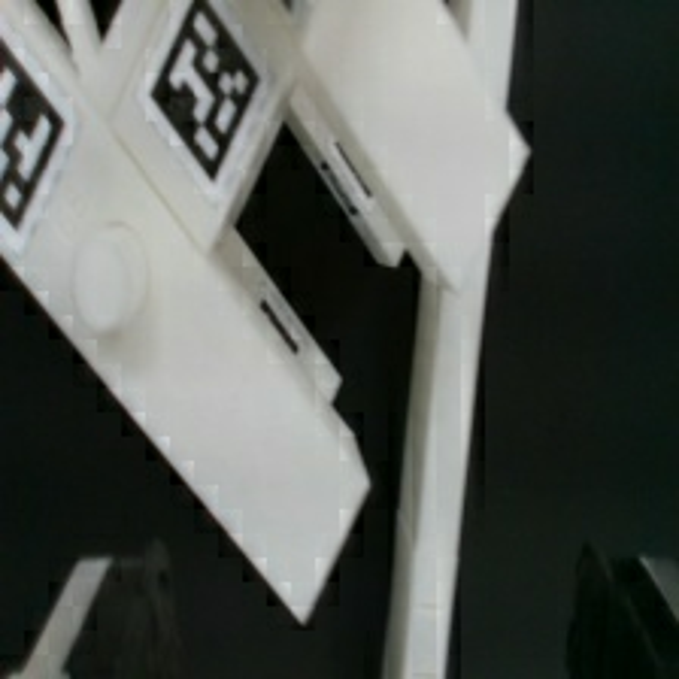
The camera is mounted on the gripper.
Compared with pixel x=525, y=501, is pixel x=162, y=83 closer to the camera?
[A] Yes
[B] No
A

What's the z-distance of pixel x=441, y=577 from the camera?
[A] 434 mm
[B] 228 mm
B

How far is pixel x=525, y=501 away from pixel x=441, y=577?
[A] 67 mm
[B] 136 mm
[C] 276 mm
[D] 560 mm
A

